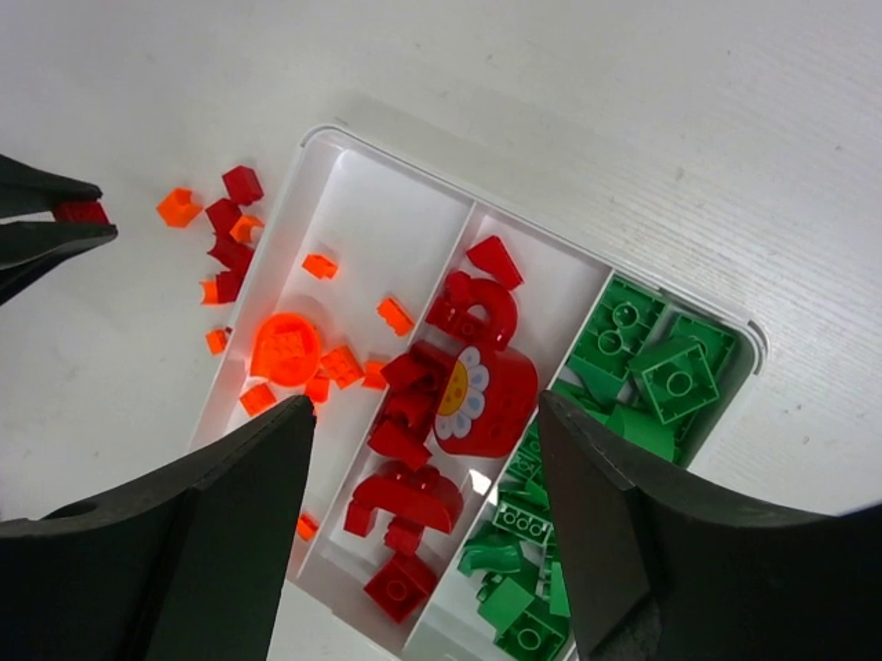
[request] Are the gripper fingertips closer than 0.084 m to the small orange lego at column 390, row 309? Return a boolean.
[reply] False
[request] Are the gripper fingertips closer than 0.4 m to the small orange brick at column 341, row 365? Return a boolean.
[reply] True
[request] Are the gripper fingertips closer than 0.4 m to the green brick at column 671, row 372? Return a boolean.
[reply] True
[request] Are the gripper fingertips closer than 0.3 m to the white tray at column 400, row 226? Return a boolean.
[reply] True
